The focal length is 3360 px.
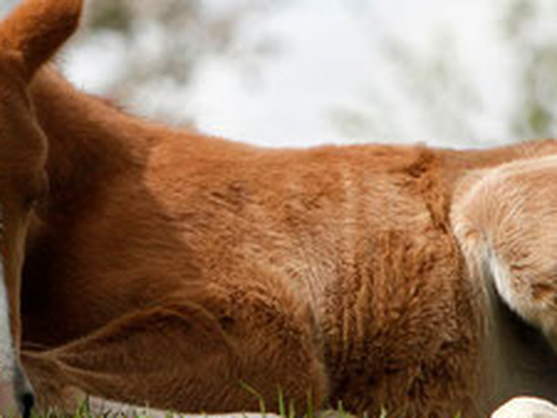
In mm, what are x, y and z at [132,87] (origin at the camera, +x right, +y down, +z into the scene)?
(-1762, -1464, 40624)

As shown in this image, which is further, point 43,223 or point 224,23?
point 224,23

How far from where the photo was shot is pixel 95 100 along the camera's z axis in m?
15.3

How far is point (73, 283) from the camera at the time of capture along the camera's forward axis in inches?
546

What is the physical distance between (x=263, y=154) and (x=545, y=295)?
223 centimetres

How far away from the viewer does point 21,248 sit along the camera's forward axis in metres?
12.6

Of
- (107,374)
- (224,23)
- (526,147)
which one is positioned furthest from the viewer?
(224,23)

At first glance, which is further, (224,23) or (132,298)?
(224,23)

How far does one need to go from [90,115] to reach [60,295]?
3.70 feet

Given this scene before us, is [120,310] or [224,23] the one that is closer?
[120,310]

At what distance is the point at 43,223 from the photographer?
1376 cm

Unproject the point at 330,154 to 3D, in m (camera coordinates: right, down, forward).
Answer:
(0.24, -0.25, 15.64)

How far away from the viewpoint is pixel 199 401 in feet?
44.3

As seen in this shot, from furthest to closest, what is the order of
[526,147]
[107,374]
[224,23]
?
1. [224,23]
2. [526,147]
3. [107,374]

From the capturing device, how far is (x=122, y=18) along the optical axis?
1619 inches

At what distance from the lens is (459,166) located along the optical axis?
15464 mm

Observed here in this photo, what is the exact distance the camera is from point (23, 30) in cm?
1325

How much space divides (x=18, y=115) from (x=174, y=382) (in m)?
1.41

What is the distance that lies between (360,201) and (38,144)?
9.23ft

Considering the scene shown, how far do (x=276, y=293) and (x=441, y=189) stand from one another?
4.39 feet

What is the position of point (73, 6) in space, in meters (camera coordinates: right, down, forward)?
(-0.82, -0.81, 13.43)

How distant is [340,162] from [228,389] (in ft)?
7.23

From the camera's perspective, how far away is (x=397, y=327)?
1435 centimetres
